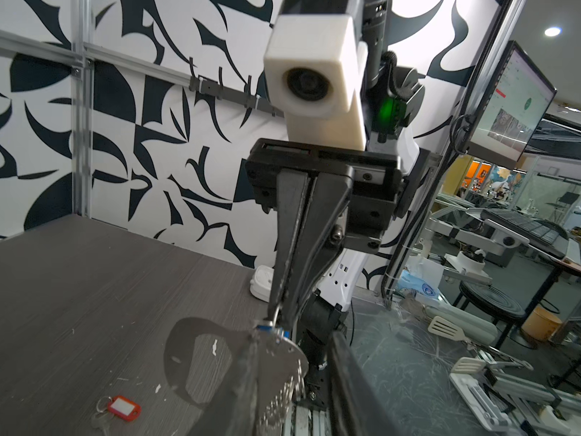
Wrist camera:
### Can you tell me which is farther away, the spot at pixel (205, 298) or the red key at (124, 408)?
The spot at pixel (205, 298).

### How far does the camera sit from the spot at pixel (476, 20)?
~0.575 metres.

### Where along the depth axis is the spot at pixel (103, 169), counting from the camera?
~0.767 metres.

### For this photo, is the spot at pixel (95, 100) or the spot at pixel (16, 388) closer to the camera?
The spot at pixel (16, 388).

